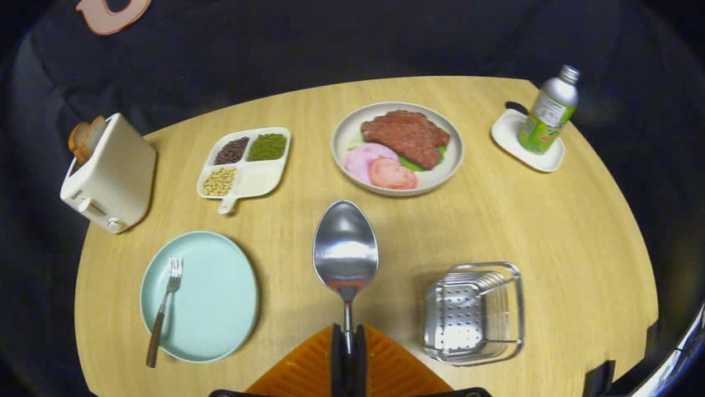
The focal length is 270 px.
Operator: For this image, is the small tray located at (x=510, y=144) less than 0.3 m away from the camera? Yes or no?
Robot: No
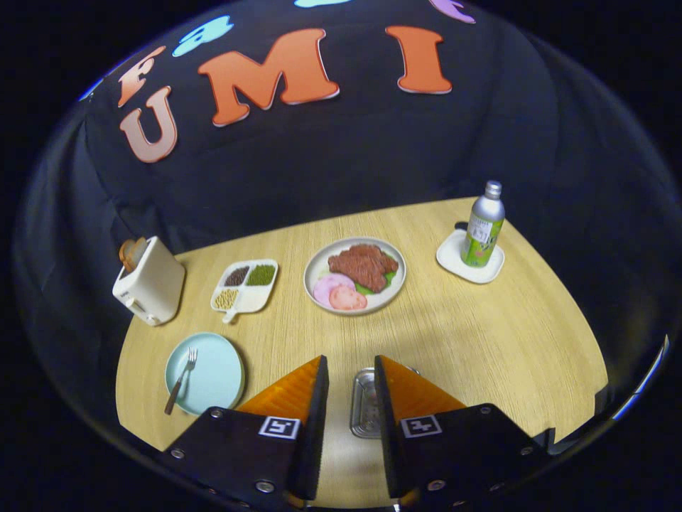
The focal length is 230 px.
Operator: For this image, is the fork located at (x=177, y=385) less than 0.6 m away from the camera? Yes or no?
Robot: Yes
